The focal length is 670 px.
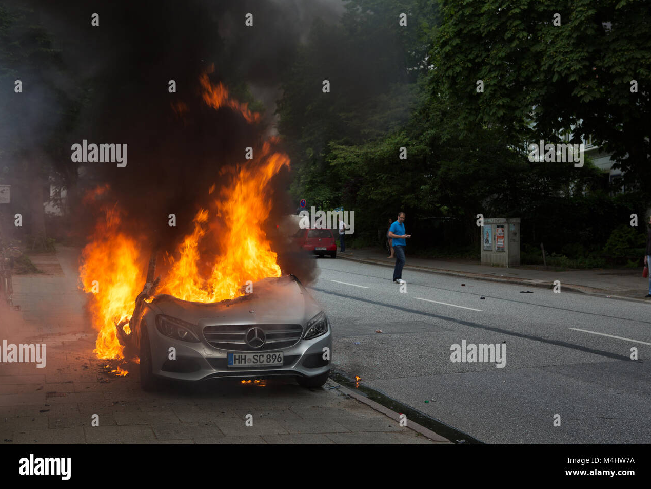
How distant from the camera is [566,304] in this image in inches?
550

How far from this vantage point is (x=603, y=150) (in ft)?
73.5

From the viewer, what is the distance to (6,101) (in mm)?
15139

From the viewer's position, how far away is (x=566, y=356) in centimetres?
838

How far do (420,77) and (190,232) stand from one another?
20634 millimetres

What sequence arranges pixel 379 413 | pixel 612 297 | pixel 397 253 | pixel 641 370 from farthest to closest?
pixel 397 253 > pixel 612 297 > pixel 641 370 > pixel 379 413

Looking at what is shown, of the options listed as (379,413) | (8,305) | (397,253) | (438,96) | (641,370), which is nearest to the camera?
(379,413)

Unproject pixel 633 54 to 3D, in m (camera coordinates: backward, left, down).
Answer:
(-16.55, -7.64, -4.70)

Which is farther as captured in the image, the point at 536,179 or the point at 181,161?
the point at 536,179

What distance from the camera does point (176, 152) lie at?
7.57m

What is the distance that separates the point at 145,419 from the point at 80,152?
4317 millimetres

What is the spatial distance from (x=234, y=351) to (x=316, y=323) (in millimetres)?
874

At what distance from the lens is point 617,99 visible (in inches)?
679

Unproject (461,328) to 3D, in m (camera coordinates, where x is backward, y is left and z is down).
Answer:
(-10.58, -2.15, 1.33)

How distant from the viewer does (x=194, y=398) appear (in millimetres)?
6084

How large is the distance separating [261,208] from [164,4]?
97.8 inches

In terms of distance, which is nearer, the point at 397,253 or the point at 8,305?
the point at 8,305

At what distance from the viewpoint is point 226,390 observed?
255 inches

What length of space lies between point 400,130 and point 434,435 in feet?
79.0

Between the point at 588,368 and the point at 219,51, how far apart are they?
557 centimetres

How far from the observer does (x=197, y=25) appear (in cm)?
741

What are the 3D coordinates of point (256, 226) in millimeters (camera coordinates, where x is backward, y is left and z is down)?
(-7822, 811, -207)

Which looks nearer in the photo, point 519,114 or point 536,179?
point 519,114
